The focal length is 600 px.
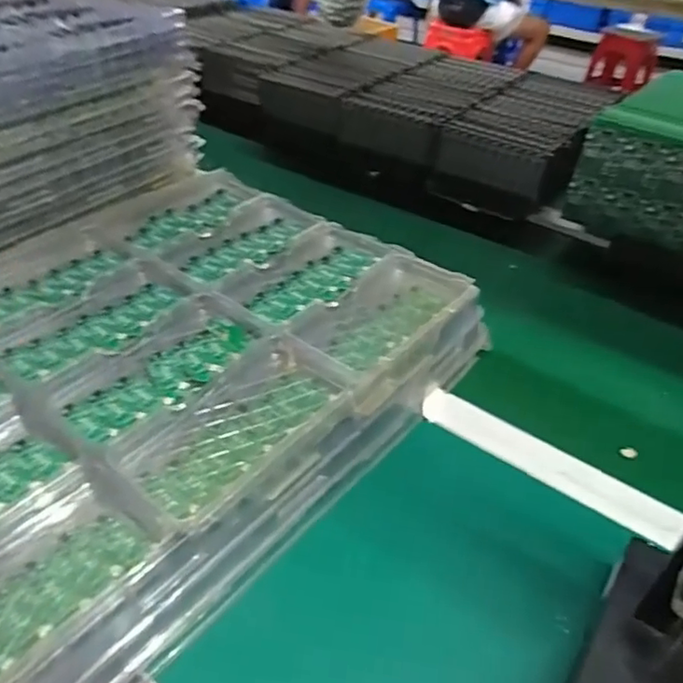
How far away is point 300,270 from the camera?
611 millimetres

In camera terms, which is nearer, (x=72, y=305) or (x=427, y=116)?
(x=72, y=305)

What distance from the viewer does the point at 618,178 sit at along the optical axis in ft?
2.507

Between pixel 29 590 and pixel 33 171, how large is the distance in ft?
1.574

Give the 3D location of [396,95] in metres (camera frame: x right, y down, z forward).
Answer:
(0.087, -0.393, 0.961)

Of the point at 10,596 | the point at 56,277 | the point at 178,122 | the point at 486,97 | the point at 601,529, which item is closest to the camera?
the point at 10,596

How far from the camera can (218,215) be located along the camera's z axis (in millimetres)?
707

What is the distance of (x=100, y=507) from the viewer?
15.94 inches

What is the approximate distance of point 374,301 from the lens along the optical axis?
23.17 inches

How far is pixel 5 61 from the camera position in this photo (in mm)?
641

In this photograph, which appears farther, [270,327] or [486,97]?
[486,97]

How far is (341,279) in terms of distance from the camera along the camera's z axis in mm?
605

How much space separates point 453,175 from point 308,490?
1.971ft

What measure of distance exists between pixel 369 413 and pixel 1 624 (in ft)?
0.909

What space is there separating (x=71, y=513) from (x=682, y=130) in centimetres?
74.3

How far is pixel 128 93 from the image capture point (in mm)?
743

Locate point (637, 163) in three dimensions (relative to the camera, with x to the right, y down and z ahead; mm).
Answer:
(367, -220, 743)

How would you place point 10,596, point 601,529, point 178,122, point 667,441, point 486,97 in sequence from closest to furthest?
point 10,596 → point 601,529 → point 667,441 → point 178,122 → point 486,97

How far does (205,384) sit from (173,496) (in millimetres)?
105

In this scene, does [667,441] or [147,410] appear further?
[667,441]

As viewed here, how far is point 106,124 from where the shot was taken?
71.9 centimetres

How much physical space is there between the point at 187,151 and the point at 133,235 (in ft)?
0.828

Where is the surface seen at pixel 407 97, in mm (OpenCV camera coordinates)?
(104, -387, 953)
